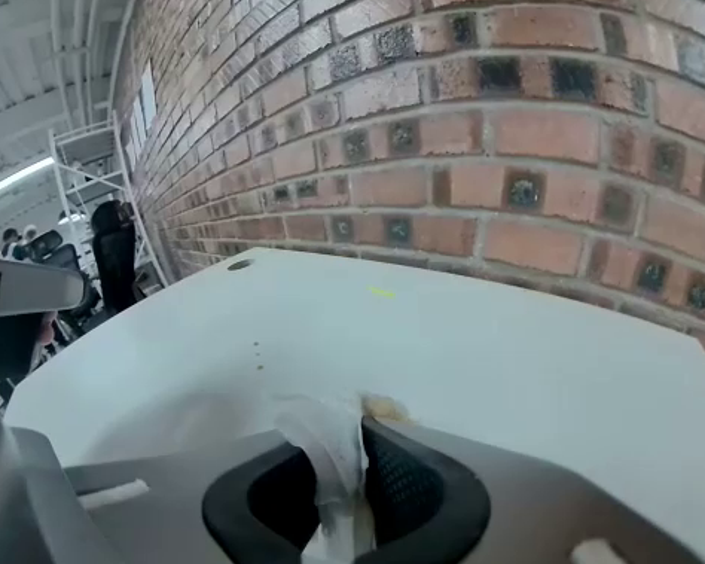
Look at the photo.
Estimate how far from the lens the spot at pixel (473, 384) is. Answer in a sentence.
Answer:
It's about 131mm away.
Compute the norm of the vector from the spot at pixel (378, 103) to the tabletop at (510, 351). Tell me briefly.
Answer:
Somewhere around 314mm.
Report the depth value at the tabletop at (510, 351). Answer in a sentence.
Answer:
It's 151mm away.
